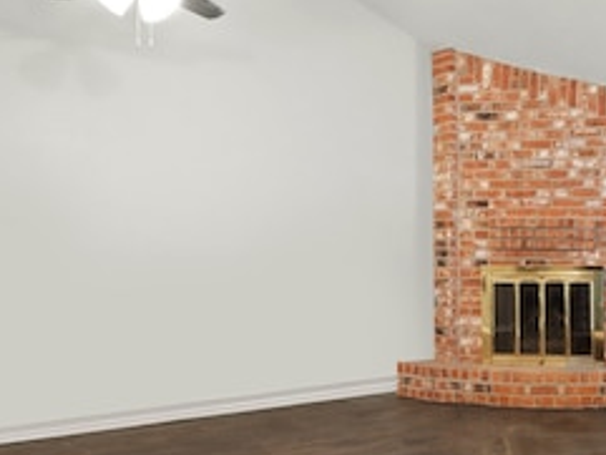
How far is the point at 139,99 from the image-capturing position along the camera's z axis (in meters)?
5.61

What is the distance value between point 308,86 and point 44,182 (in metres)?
1.97

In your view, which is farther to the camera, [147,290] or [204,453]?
[147,290]

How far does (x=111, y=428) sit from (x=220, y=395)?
0.74 m

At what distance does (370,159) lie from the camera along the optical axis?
632 cm

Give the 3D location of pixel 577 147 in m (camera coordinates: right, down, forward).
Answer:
(2.12, -0.63, 5.95)

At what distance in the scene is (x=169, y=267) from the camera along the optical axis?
5.63 metres

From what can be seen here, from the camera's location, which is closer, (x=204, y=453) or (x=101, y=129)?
(x=204, y=453)

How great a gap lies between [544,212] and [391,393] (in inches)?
73.3

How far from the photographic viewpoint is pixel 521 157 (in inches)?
240

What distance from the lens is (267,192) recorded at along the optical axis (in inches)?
235

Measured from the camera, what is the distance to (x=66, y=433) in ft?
17.2

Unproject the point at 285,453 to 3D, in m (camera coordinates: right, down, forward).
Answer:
(-0.09, 1.30, 4.56)

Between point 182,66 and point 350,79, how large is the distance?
51.0 inches

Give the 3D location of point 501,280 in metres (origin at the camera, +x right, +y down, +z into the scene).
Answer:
(1.57, 0.42, 6.10)

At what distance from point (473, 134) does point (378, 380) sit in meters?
2.08

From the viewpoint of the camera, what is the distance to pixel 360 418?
537 cm

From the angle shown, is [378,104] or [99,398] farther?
[378,104]

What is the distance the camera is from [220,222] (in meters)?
5.81

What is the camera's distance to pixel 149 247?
558cm

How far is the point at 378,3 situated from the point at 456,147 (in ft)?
4.05
